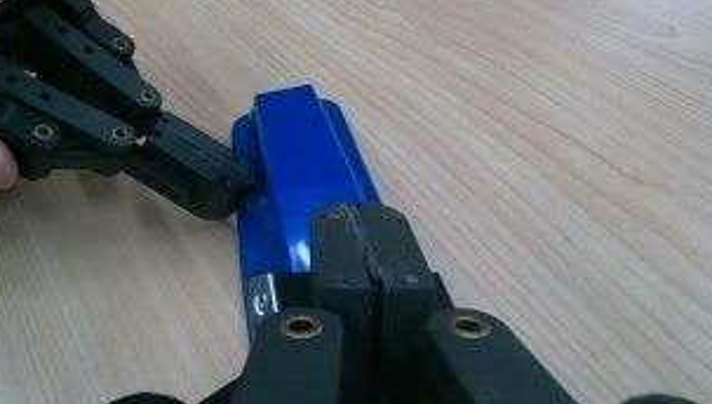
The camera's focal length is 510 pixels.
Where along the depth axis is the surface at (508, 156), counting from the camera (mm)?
217 mm
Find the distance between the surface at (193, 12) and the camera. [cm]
28.9 cm
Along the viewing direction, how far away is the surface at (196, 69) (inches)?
10.1 in
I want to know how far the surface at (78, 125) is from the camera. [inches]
5.9 in
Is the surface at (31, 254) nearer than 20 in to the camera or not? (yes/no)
yes
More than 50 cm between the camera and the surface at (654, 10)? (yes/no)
no
